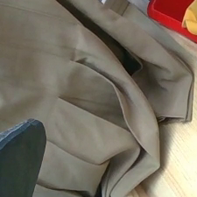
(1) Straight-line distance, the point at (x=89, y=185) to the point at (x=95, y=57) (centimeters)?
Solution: 17.8 centimeters
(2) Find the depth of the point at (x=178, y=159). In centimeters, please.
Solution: 51.3 centimeters
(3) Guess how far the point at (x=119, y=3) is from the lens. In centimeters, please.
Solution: 71.1 centimeters
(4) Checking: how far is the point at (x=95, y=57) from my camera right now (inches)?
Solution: 18.3 inches
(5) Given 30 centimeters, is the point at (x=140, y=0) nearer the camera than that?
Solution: No
